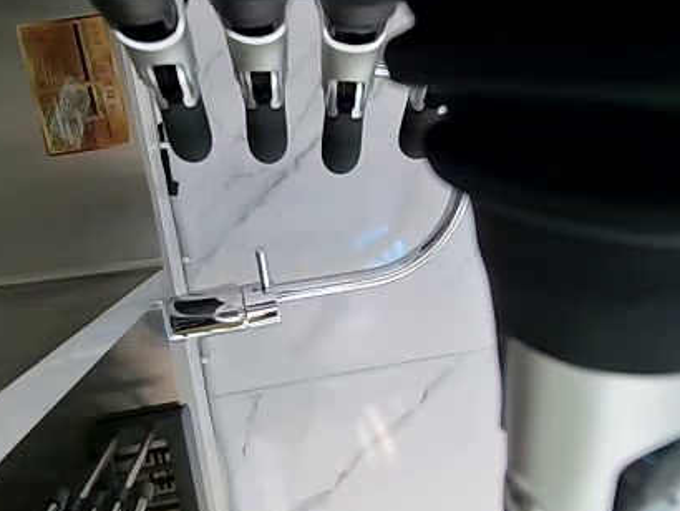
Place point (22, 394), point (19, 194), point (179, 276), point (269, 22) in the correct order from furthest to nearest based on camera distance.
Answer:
point (179, 276)
point (19, 194)
point (22, 394)
point (269, 22)

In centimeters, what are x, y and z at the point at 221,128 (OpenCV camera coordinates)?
(-13.4, -14.3, 58.2)

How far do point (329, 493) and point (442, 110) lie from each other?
2.025 feet

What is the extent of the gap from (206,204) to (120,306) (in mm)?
281

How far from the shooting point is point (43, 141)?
1.485 feet

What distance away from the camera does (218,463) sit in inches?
24.38

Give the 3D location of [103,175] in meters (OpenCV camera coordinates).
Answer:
(-0.212, -0.072, 0.464)

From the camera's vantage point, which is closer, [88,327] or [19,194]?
[88,327]

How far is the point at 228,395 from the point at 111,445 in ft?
0.671

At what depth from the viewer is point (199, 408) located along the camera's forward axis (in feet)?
1.865

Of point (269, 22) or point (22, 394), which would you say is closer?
point (269, 22)

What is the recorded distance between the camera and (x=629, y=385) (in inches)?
2.05

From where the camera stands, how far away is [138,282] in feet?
1.307

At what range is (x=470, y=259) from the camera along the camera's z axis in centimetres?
63.5

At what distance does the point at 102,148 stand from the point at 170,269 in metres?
0.126

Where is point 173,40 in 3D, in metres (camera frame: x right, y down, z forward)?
(-0.040, -0.051, 0.123)

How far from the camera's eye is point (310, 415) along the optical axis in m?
0.640

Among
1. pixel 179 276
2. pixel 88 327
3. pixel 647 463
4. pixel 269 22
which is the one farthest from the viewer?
pixel 179 276

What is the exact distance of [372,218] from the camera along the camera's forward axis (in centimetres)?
61.7

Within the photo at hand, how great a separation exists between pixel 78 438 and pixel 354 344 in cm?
31.2

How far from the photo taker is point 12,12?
43.8 centimetres

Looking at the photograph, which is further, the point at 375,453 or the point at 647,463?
the point at 375,453

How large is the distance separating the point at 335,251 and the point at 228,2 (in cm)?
51.9
